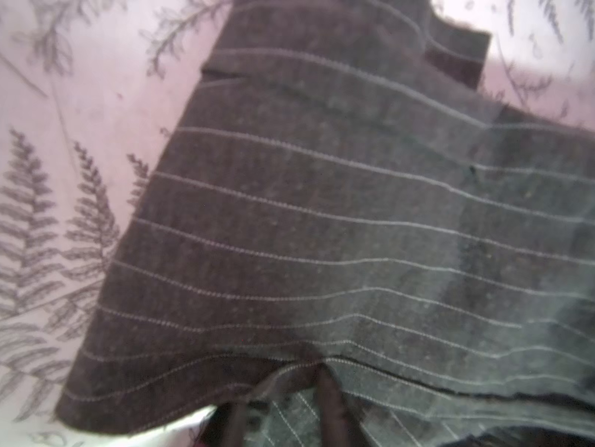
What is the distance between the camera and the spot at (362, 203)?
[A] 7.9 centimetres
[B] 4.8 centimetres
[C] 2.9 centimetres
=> [A] 7.9 centimetres
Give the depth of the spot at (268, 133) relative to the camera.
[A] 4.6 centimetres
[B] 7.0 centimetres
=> [B] 7.0 centimetres
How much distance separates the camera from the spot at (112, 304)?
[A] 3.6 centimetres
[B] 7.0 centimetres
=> [B] 7.0 centimetres
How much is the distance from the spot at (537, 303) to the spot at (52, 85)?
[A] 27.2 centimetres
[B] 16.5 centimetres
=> [B] 16.5 centimetres
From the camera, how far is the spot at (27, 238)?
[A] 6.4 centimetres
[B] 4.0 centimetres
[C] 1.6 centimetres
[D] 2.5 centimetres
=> [A] 6.4 centimetres
